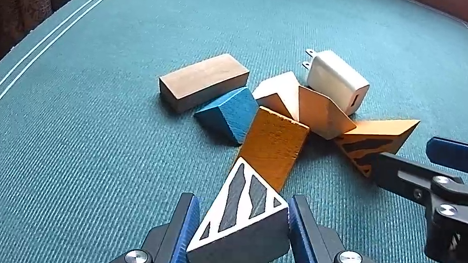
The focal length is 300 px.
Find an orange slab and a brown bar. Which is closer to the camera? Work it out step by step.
Orange slab: pixel (273, 148), depth ≈ 15.8 cm
Brown bar: pixel (203, 83), depth ≈ 19.5 cm
Comparison: 15.8 < 19.5
Answer: orange slab
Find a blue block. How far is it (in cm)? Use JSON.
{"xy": [227, 114], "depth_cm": 17.6}
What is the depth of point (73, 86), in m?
0.199
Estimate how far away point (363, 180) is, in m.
0.172
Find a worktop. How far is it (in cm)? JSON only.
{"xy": [58, 97], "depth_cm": 19.0}
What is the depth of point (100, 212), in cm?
13.6
